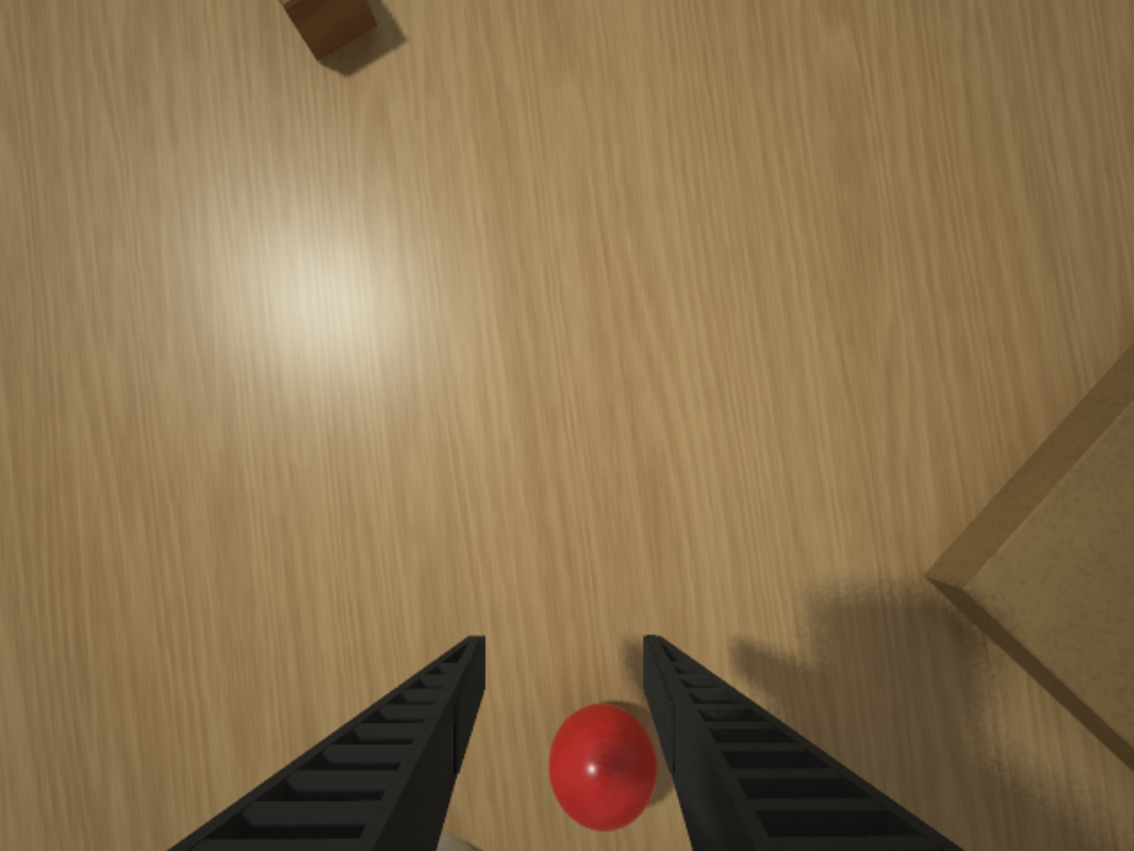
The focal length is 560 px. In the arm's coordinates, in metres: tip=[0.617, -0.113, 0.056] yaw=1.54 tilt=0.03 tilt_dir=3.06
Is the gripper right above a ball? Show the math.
Ball: pixel (603, 766)
Spot straight below the gripper: (563, 572)
Error right in the picture: about 0.013 m
Error up in the picture: about -0.053 m
Picture right, in the arm's axes = (cos(yaw), sin(yaw)) = (cos(1.54), sin(1.54)) = (0.031, 1.000)
Picture up, in the arm's axes = (-sin(yaw), cos(yaw)) = (-1.000, 0.031)
Move = error right * picture right + error up * picture up = 0.013 * (0.031, 1.000) + (-0.053) * (-1.000, 0.031) = (0.053, 0.011) m
New position = tip + move = (0.617, -0.113) + (0.053, 0.011) = (0.670, -0.102) m
Distance to move = sqrt(0.053^2 + 0.011^2) = 0.054 m
Lined up (within 0.02 m)? 0.054 >= 0.02, so no
